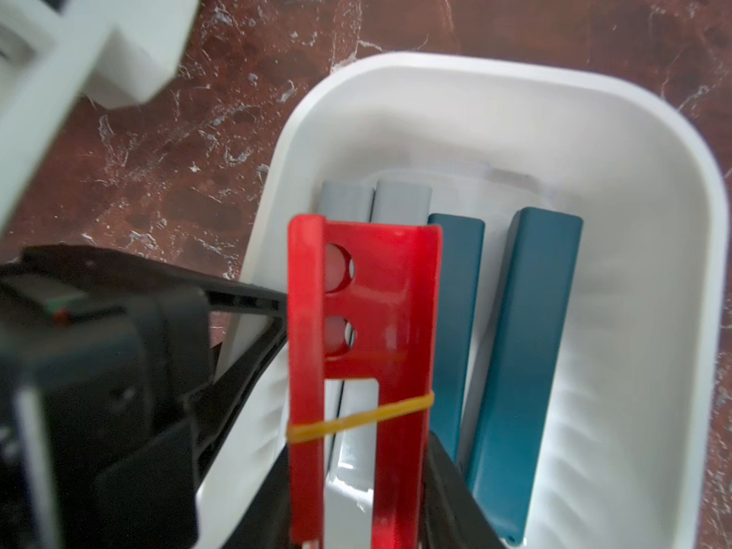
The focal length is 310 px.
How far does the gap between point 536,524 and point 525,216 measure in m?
0.146

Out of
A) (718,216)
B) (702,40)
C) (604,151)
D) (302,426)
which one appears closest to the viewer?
(302,426)

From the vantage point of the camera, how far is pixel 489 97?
13.3 cm

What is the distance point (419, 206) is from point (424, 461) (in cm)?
10.2

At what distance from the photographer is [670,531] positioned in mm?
109

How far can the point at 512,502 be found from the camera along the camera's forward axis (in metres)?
0.137

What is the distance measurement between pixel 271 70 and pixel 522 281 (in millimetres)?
195

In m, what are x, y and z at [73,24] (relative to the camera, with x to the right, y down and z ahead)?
(-0.056, -0.045, 0.057)

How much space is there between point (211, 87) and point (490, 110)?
177mm

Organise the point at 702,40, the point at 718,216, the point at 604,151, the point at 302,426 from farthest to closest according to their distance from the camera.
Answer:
the point at 702,40 → the point at 604,151 → the point at 718,216 → the point at 302,426

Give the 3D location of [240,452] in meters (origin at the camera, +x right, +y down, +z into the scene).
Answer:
(-0.060, 0.079, 0.147)

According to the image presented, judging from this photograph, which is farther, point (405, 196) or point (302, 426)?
point (405, 196)

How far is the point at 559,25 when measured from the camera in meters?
0.192

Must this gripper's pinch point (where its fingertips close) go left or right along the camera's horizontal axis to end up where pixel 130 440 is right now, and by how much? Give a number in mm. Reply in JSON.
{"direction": "left", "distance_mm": 34}

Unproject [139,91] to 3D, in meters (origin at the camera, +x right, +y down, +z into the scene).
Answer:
(-0.056, -0.042, 0.074)

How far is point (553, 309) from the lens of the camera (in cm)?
14.2

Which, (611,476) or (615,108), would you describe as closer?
(615,108)

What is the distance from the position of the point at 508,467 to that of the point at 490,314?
65 mm

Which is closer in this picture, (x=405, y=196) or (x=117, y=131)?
(x=405, y=196)

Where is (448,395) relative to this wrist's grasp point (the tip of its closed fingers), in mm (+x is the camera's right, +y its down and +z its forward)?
(39, 2, 47)

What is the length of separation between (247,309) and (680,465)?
0.158 m

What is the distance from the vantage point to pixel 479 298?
0.561 ft

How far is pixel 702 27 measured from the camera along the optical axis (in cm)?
18.7

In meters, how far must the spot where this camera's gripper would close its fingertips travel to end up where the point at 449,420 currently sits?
0.062

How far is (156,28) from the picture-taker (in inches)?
2.77

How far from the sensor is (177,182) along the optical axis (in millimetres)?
198

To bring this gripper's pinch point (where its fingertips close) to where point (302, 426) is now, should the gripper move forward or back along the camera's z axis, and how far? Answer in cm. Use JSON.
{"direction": "back", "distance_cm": 2.7}
